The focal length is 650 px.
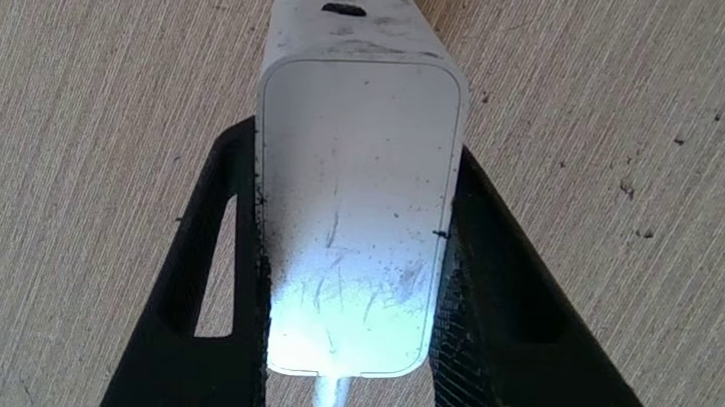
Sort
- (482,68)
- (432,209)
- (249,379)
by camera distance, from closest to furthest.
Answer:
(249,379) → (432,209) → (482,68)

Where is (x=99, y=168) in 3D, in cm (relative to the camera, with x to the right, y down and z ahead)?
(-6.4, -0.8, 15.3)

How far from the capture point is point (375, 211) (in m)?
0.099

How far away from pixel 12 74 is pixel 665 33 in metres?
0.147

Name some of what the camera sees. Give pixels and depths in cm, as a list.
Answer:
- adapter (355,193): 9.8 cm

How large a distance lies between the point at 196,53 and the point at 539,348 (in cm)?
10.1

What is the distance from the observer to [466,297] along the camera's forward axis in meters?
0.091

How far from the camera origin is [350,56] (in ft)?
0.295

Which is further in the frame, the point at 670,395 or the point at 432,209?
the point at 670,395

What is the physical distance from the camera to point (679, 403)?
16.0 centimetres

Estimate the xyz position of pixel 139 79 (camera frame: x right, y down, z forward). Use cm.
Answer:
(-5.2, -2.9, 14.7)

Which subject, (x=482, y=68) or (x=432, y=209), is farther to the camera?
(x=482, y=68)

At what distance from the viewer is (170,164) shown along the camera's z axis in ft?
0.497

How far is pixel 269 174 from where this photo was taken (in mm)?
96

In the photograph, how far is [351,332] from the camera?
4.26 inches

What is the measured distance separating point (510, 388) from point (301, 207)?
0.129 feet

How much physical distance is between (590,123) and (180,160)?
0.301 feet

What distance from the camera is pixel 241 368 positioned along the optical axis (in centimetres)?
7.5
